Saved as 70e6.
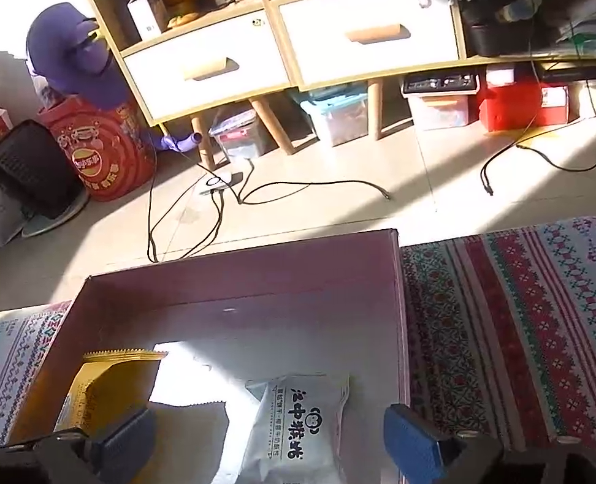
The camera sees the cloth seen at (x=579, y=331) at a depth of 24.8 centimetres.
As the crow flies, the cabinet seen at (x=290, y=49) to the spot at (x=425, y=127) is 39.0 centimetres.
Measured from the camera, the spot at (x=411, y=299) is 30.7 centimetres away.
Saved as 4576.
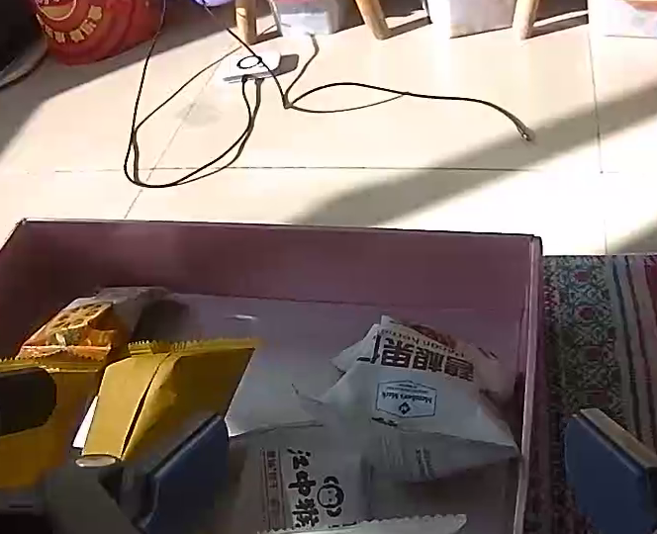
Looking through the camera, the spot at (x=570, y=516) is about 24.3 centimetres away.
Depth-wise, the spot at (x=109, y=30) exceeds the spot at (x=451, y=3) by 16.7 centimetres.
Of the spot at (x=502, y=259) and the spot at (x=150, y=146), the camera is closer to the spot at (x=502, y=259).
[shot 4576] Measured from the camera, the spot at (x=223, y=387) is 26.5 centimetres away.
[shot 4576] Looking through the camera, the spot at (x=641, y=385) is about 27.4 centimetres away.
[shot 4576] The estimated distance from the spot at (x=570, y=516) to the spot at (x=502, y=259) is 10.5 centimetres.
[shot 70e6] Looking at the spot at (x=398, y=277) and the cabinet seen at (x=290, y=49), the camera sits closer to the spot at (x=398, y=277).
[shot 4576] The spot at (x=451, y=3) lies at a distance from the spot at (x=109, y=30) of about 61.0 centimetres.
